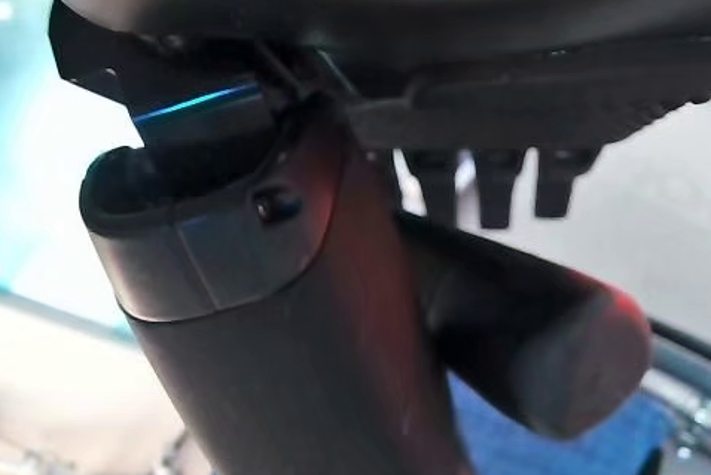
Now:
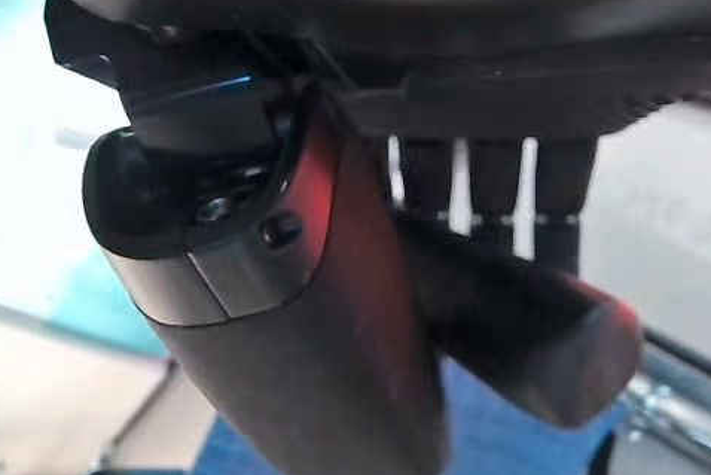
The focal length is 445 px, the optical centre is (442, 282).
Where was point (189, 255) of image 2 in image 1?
on the gripper
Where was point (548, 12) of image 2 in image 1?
on the gripper
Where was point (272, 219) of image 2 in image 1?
on the gripper
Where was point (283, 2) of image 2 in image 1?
on the gripper
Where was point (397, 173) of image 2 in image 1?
hidden
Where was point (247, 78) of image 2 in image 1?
on the gripper
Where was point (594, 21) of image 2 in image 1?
on the gripper
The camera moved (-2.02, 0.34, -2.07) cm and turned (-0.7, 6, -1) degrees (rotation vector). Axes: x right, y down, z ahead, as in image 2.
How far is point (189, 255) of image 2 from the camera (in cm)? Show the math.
Match in image 1: it moves with the camera, so can't triangulate
Depth: about 4.8 cm
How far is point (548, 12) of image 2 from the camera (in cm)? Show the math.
Match in image 1: it moves with the camera, so can't triangulate
Depth: about 4.9 cm
